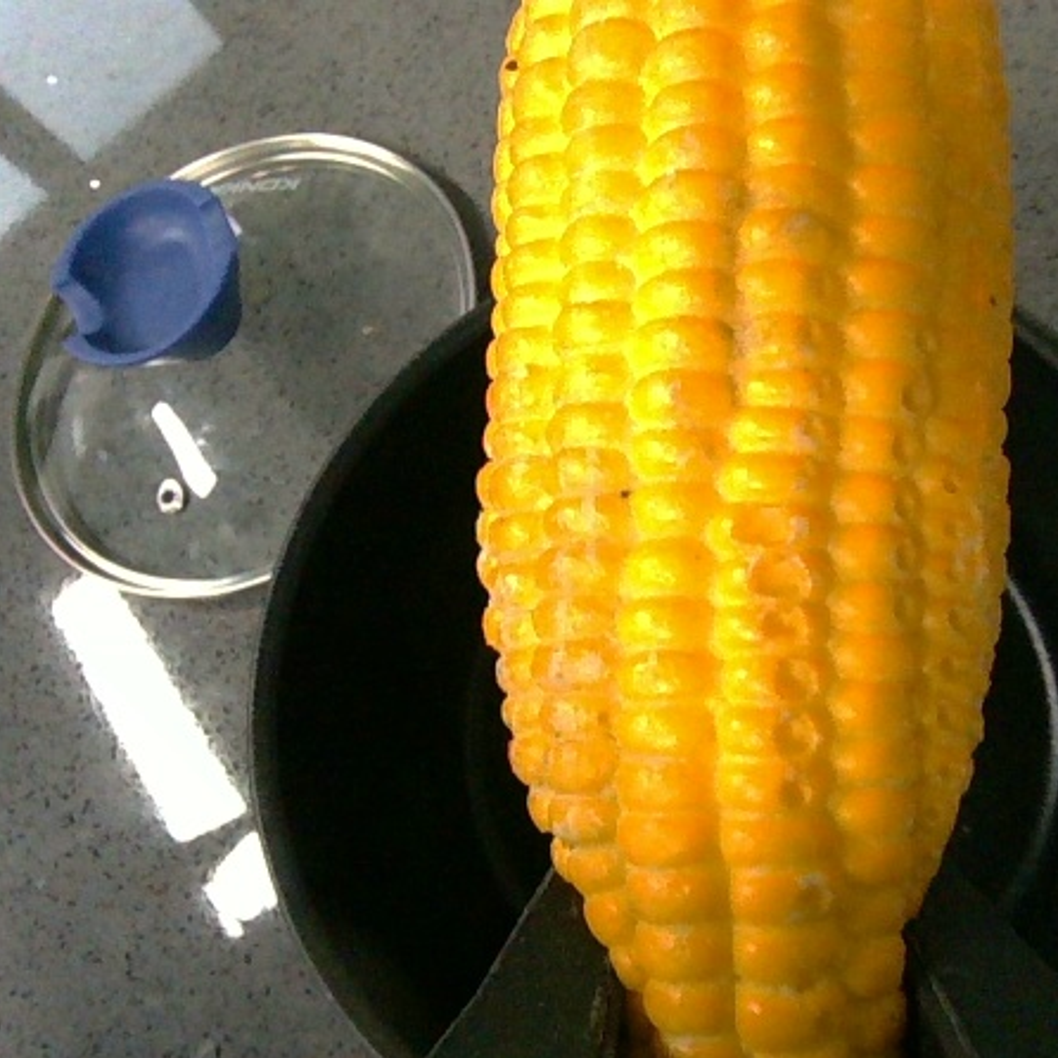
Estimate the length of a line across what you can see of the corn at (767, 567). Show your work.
Real size: about 4.5 cm
Edge pixels: (476, 564), (1003, 571)
Apparent size = sqrt((1003 - 476)^2 + (571 - 564)^2) = 527 px
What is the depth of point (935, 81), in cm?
7.7
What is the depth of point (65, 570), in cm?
30.1
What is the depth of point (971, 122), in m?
0.078
